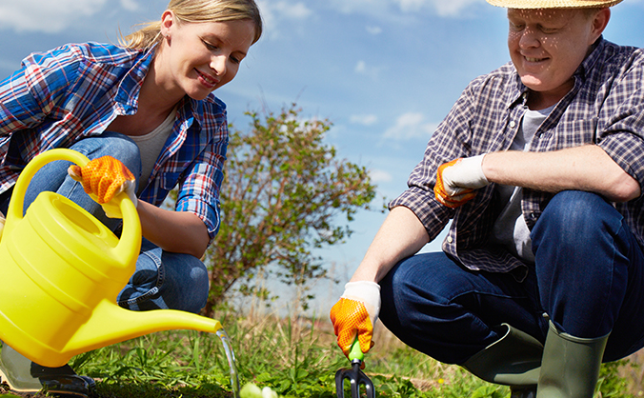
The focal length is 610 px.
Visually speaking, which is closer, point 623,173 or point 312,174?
point 623,173

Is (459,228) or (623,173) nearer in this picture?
(623,173)

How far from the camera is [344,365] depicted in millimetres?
2849

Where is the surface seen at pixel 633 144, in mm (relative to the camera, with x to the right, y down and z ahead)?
(835, -147, 1616)

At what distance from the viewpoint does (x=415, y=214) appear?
6.41ft

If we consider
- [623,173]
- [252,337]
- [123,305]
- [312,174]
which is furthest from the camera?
[312,174]

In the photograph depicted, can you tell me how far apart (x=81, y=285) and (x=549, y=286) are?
1174mm

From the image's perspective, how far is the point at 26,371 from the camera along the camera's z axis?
1.70 metres

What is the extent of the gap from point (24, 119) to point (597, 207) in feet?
5.46

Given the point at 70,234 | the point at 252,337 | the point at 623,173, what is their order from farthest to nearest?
the point at 252,337, the point at 623,173, the point at 70,234

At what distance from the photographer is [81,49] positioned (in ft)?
6.51

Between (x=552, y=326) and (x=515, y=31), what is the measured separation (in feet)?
2.85

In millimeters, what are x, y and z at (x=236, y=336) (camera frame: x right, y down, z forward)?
(-440, 713, 3167)

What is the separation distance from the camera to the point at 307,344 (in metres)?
3.28

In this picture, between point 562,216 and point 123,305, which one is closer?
point 562,216

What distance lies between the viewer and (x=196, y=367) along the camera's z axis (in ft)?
8.13

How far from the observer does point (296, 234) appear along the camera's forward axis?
4552mm

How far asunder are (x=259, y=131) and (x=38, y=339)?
3481mm

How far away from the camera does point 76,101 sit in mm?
1925

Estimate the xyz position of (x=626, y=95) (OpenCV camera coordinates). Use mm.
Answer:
(879, -298, 1741)

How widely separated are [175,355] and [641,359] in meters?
4.59

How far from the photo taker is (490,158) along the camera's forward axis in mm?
1756

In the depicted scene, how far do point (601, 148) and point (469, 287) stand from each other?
0.56 meters
